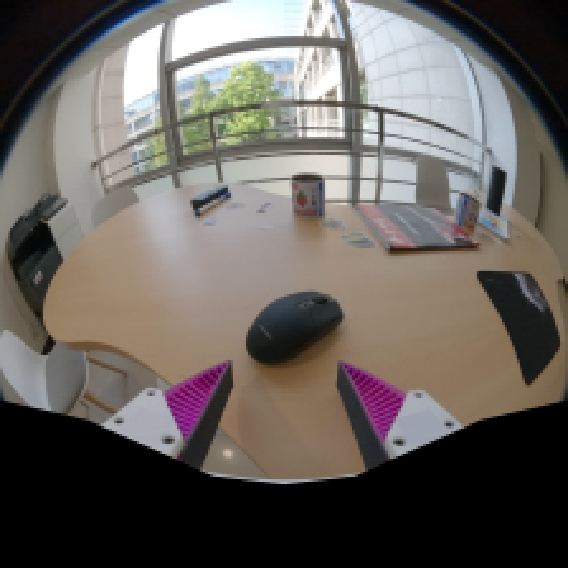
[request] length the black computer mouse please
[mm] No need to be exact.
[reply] 105
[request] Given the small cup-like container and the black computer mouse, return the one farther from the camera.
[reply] small cup-like container
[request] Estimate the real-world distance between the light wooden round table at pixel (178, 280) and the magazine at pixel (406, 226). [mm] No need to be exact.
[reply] 451
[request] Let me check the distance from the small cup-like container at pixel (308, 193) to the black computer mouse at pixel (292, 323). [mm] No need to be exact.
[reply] 307
